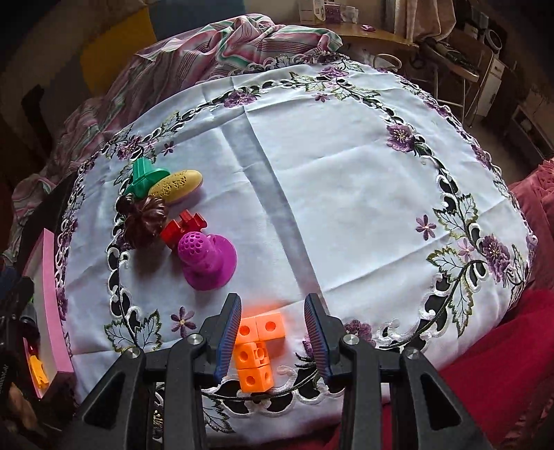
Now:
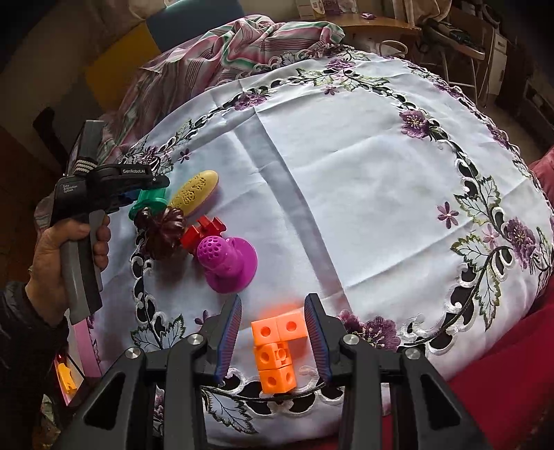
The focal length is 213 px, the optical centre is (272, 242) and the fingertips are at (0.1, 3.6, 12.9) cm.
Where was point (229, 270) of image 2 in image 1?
[209, 267]
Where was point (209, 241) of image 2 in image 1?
[191, 236]
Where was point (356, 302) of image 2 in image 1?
[333, 305]
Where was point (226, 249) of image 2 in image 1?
[208, 246]
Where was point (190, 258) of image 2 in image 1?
[168, 252]
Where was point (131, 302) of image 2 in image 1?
[105, 295]
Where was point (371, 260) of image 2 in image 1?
[349, 265]
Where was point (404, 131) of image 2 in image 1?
[390, 143]
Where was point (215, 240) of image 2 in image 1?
[197, 236]
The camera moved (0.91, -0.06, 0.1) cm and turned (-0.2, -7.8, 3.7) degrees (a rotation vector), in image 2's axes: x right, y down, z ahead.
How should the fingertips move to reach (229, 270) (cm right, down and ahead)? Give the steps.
Same point in image 1: (209, 267)
Lens distortion: too large to triangulate
Estimated depth ≈ 18.2 cm
Right of the camera = (x - centre x) * depth / focal length = (229 - 272) * 18.2 / 213 = -3.7 cm
Down from the camera = (y - centre y) * depth / focal length = (270 - 242) * 18.2 / 213 = 2.4 cm
Offset = (right, down, depth) - fingertips = (-3.7, 2.4, 18.2) - (0.1, 3.6, 12.9) = (-3.8, -1.2, 5.3) cm
Would closing now pinch that exact spot? no
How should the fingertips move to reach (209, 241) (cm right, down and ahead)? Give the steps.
Same point in image 1: (191, 236)
Lens distortion: too large to triangulate
Estimated depth ≈ 17.3 cm
Right of the camera = (x - centre x) * depth / focal length = (209 - 272) * 17.3 / 213 = -5.1 cm
Down from the camera = (y - centre y) * depth / focal length = (241 - 242) * 17.3 / 213 = -0.1 cm
Offset = (right, down, depth) - fingertips = (-5.1, -0.1, 17.3) - (0.1, 3.6, 12.9) = (-5.2, -3.7, 4.4) cm
Would closing now pinch that exact spot? no
